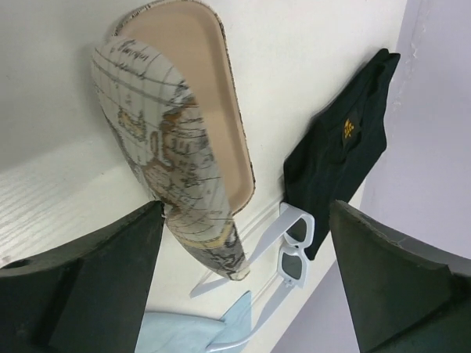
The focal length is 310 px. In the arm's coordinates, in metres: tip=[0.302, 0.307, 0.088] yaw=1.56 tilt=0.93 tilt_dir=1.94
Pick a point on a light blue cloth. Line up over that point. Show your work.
Light blue cloth: pixel (169, 335)
Where the gripper would land: (151, 156)
Error right in the picture ≈ -0.018 m, after correcting for the viewing angle (in raw pixels, the point is right of the landing spot)
Error up in the picture ≈ -0.184 m
Picture right, in the arm's axes = (cos(yaw), sin(yaw)) = (cos(1.56), sin(1.56)) = (0.011, 1.000)
Picture up, in the arm's axes = (-sin(yaw), cos(yaw)) = (-1.000, 0.011)
Move = error right × picture right + error up × picture up = -0.018 × (0.011, 1.000) + (-0.184) × (-1.000, 0.011) = (0.184, -0.020) m
New position = tip + move = (0.302, 0.307) + (0.184, -0.020) = (0.486, 0.287) m
Length of the move = √(0.184² + (-0.020)²) = 0.185 m
Already lined up (within 0.02 m)? 0.185 ≥ 0.02, so no
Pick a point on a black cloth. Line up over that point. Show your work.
Black cloth: pixel (343, 143)
Where the gripper would land: (151, 156)
Error right in the picture ≈ 0.263 m
Error up in the picture ≈ -0.093 m, after correcting for the viewing angle (in raw pixels, the point is above the landing spot)
Picture right, in the arm's axes = (cos(yaw), sin(yaw)) = (cos(1.56), sin(1.56)) = (0.011, 1.000)
Picture up, in the arm's axes = (-sin(yaw), cos(yaw)) = (-1.000, 0.011)
Move = error right × picture right + error up × picture up = 0.263 × (0.011, 1.000) + (-0.093) × (-1.000, 0.011) = (0.096, 0.262) m
New position = tip + move = (0.302, 0.307) + (0.096, 0.262) = (0.398, 0.569) m
Length of the move = √(0.096² + 0.262²) = 0.279 m
Already lined up (within 0.02 m)? 0.279 ≥ 0.02, so no
